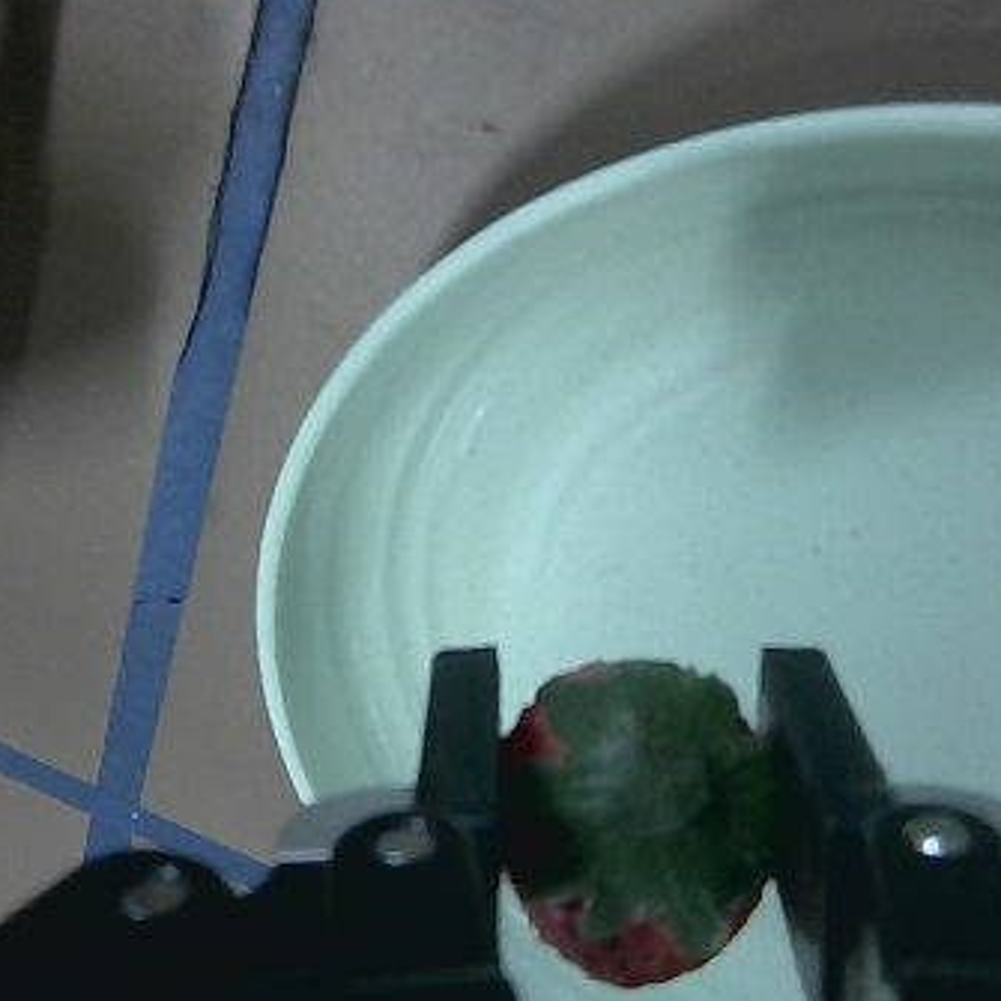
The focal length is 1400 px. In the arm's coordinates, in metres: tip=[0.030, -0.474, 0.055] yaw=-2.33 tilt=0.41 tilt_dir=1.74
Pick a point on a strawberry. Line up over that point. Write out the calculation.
Strawberry: pixel (634, 772)
Going straight down, the gripper lands at: (635, 727)
Error right in the image ≈ 0.005 m
Error up in the image ≈ 0.017 m (as if seen from straight overhead; perspective puts the point's pixel below the landing spot)
Image right, in the arm's axes = (cos(yaw), sin(yaw)) = (cos(-2.33), sin(-2.33)) = (-0.688, -0.725)
Image up, in the arm's axes = (-sin(yaw), cos(yaw)) = (0.725, -0.688)
Move = error right × image right + error up × image up = 0.005 × (-0.688, -0.725) + 0.017 × (0.725, -0.688) = (0.009, -0.015) m
Target = tip + move = (0.030, -0.474) + (0.009, -0.015) = (0.039, -0.489) m
Distance to move = √(0.009² + (-0.015)²) = 0.017 m
Lined up to begin with (within 0.02 m)? 0.017 < 0.02, so yes
